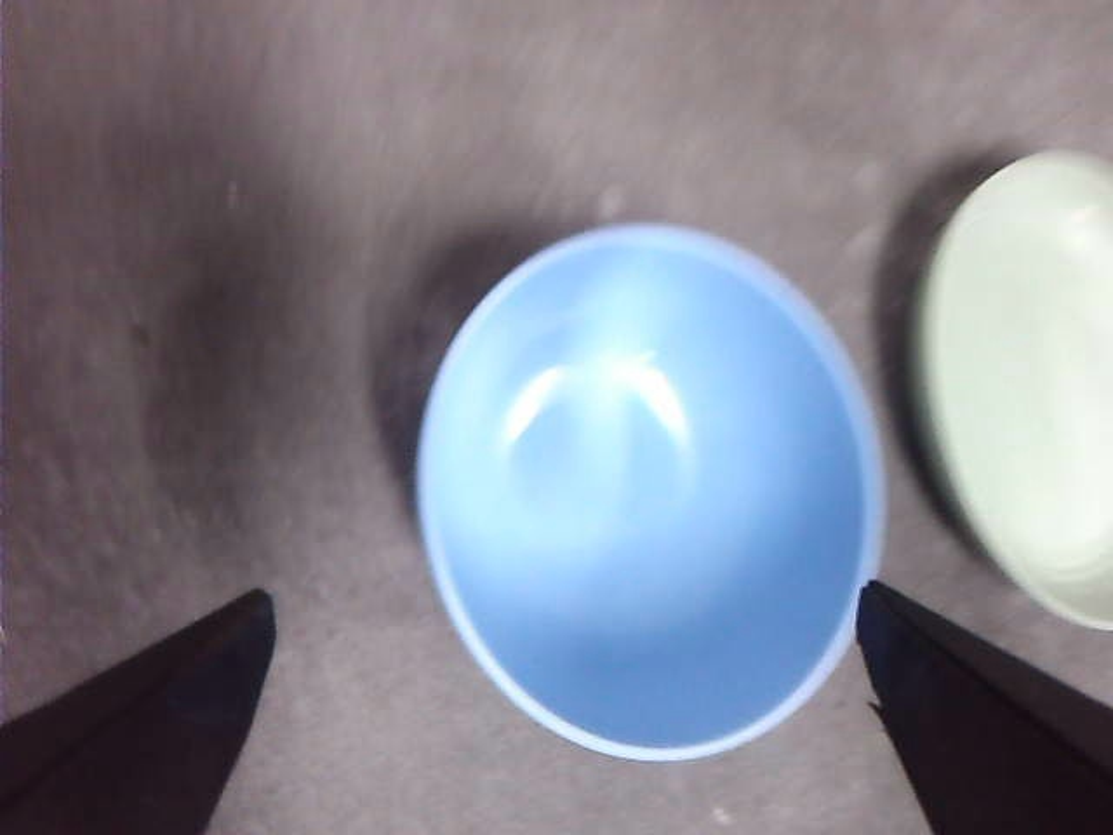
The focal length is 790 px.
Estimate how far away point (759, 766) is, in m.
0.27
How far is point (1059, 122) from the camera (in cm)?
38.1
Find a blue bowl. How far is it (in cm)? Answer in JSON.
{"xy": [651, 470], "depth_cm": 26.4}
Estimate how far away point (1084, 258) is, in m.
0.36
